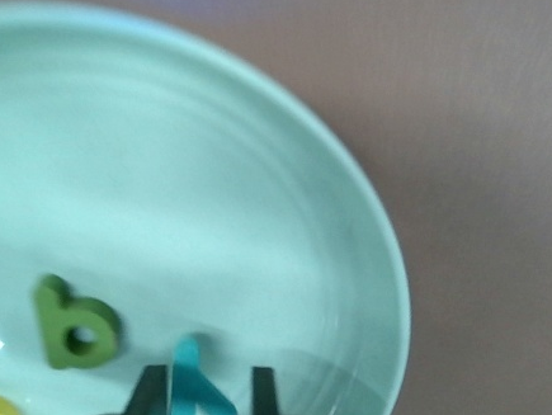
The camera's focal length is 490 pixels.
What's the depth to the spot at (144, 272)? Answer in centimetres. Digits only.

15.8

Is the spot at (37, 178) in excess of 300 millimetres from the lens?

No.

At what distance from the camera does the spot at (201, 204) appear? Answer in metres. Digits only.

0.150

